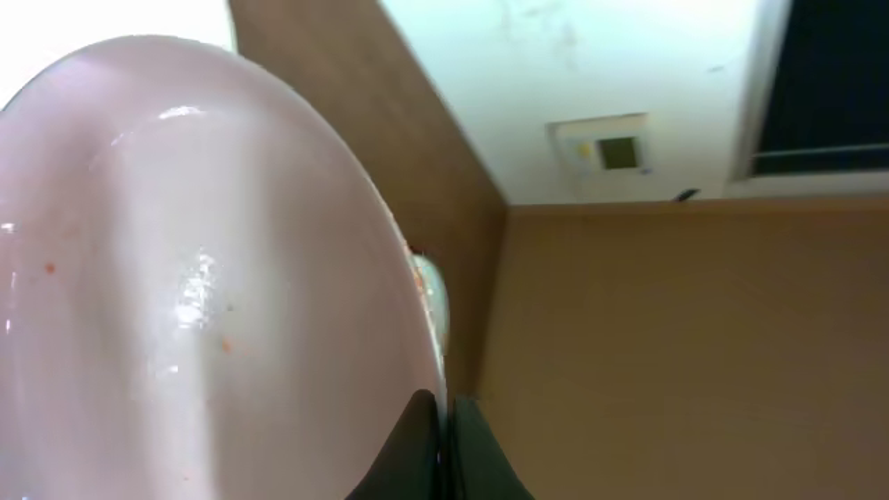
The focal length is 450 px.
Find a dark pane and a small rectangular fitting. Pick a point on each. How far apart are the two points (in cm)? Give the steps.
Dark pane: pixel (827, 84), depth ≈ 50.3 cm
Small rectangular fitting: pixel (609, 146), depth ≈ 65.9 cm
Difference across the image ≈ 19.2 cm
Depth difference = 65.9 - 50.3 = 15.6 cm
Straight-line distance = √(difference across the image² + depth difference²) = √(19.2² + 15.6²) = 24.7 cm
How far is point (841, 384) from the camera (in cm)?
56.7
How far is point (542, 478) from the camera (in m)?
0.66
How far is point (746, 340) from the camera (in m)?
0.63
